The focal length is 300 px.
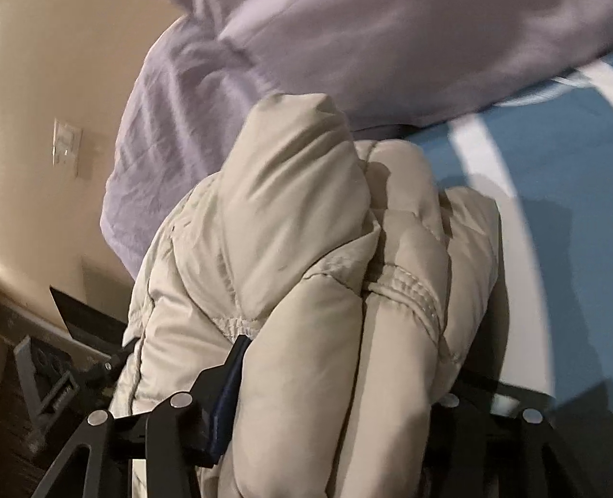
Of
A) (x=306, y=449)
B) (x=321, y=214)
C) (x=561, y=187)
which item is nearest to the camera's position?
(x=306, y=449)

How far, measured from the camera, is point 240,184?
0.339 feet

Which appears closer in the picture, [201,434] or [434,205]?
[201,434]

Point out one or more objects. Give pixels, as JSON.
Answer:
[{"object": "cream wall", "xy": [26, 99]}, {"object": "small white wall switch plate", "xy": [67, 148]}]

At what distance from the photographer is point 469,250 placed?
0.100 metres

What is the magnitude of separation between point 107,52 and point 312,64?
0.398m

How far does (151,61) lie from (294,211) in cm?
37.2

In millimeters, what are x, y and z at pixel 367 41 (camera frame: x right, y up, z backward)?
(45, 159, -184)

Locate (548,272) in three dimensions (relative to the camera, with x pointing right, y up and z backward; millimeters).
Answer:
(113, -9, -105)

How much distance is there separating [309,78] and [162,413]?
0.876 ft

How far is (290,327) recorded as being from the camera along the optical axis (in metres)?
0.075

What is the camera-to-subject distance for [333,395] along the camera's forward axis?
0.221 ft

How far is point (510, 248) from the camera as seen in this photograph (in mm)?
130

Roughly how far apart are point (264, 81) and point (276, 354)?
297mm

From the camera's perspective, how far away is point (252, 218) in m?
0.097

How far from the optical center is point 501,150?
159 millimetres

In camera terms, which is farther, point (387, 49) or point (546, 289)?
point (387, 49)

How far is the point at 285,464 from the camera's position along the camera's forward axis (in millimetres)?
56
